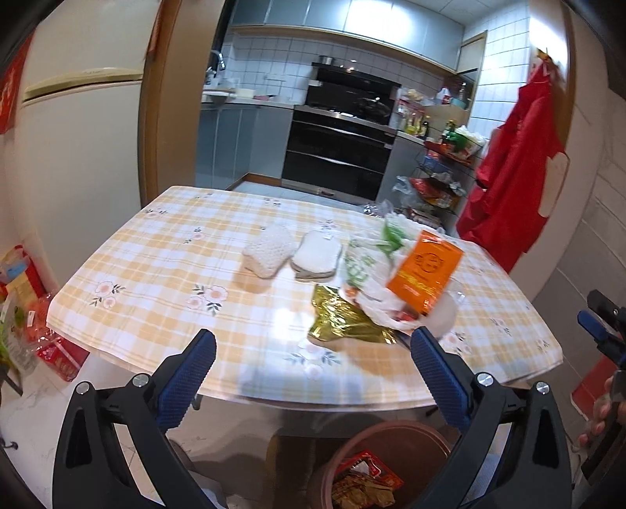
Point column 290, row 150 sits 79 in from the camera.
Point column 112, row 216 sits 24 in from the camera.
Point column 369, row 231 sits 26 in from the camera.
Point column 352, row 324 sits 14 in from the camera.
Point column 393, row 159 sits 75 in from the camera.
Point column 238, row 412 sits 24 in from the camera.
